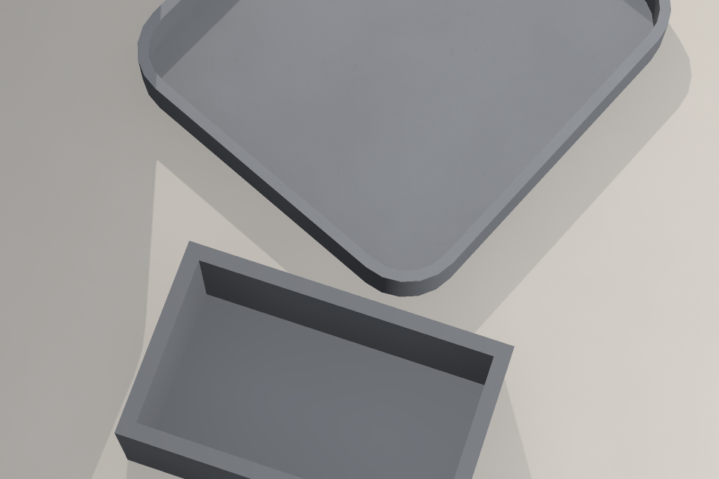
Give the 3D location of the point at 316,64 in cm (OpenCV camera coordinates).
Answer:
(-2.0, -7.9, 85.2)

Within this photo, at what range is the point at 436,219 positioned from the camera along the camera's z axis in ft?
2.718

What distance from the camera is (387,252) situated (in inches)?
32.41

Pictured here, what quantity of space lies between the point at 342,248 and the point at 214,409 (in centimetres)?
8.8

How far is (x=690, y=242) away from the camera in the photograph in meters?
0.829

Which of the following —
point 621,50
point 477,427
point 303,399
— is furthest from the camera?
point 621,50

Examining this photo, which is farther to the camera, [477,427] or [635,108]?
[635,108]

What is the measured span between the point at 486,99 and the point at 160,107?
0.147m

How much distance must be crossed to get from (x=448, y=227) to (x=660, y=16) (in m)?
0.135

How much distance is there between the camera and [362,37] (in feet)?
2.811

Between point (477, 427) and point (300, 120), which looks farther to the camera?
point (300, 120)

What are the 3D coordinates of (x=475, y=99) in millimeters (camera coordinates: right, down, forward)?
(52, -63, 847)

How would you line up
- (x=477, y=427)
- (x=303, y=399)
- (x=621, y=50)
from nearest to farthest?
(x=477, y=427) → (x=303, y=399) → (x=621, y=50)

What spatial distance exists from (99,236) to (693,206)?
10.37 inches

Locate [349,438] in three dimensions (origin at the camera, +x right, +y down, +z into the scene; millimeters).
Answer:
(-4, 84, 796)

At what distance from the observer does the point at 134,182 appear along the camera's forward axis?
2.743 ft

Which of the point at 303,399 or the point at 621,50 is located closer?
the point at 303,399

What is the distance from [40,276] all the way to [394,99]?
0.579ft

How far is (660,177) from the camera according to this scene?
0.839 meters

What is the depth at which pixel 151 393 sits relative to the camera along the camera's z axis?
30.02 inches

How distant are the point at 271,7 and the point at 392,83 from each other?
67mm

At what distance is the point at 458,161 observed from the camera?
838 millimetres

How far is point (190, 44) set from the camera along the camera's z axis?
2.805ft
